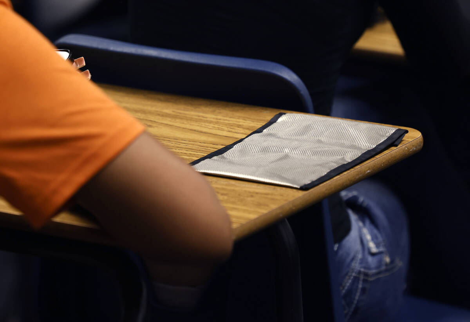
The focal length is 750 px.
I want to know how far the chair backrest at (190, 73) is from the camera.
107.5 cm
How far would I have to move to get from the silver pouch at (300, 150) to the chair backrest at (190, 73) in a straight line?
26.1 cm
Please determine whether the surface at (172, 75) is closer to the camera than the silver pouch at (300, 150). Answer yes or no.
no
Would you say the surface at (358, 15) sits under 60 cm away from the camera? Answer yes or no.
no
